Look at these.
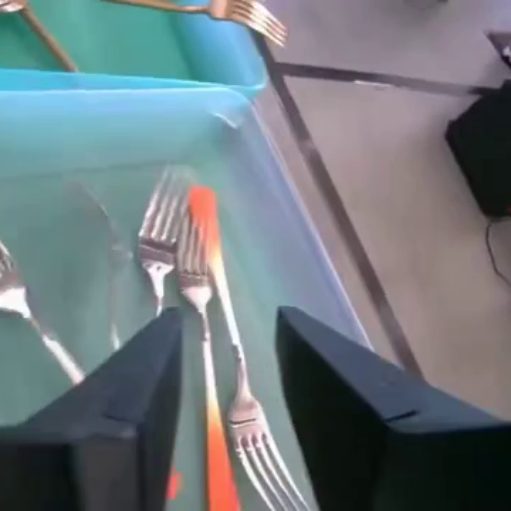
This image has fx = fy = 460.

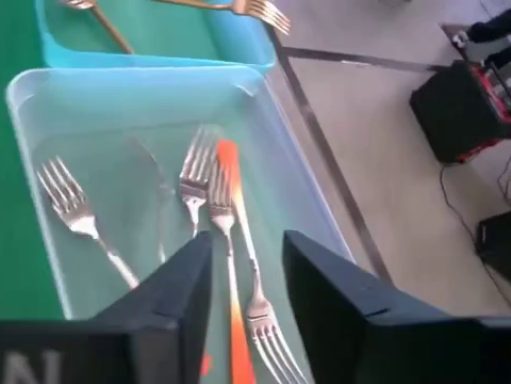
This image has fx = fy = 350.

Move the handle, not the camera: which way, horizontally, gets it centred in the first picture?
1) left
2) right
2) right
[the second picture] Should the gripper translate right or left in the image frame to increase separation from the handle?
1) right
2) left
1) right
